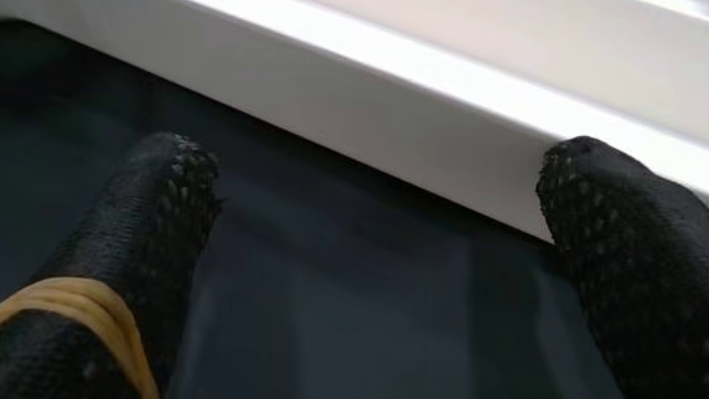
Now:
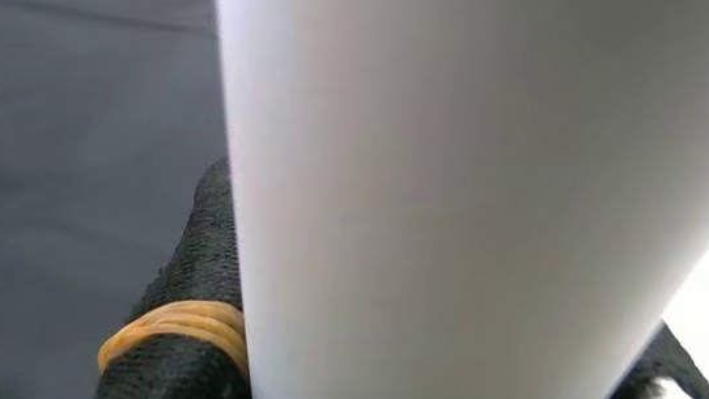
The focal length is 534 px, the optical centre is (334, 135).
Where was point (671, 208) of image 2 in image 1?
out of view
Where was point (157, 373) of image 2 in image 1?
moved
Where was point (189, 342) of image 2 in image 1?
moved
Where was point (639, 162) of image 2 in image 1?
out of view
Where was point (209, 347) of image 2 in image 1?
moved
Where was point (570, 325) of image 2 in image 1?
out of view
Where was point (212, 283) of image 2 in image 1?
moved
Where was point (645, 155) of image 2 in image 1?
out of view
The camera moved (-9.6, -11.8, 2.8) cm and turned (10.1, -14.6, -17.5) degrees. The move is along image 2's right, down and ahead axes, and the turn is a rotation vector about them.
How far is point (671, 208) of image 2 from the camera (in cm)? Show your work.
Match in image 1: out of view, so can't triangulate
Estimated depth ~ 4.5 cm
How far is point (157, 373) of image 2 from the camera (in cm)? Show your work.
Match in image 1: it moved, so can't triangulate
Estimated depth ~ 6.3 cm
